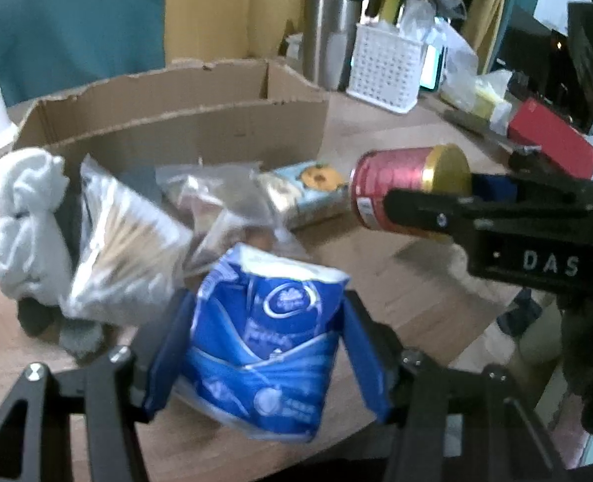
depth to the swab bag at (127, 247):
12.9 centimeters
depth of the white cloth at (28, 222):
11.4 centimeters
sensor-to-pixel (333, 313) distance:
11.3 centimeters
which farther pixel (487, 190) or the blue pack at (266, 342):
pixel (487, 190)
camera range to pixel (37, 244):
11.5 centimeters
depth to pixel (164, 182):
18.3 centimeters
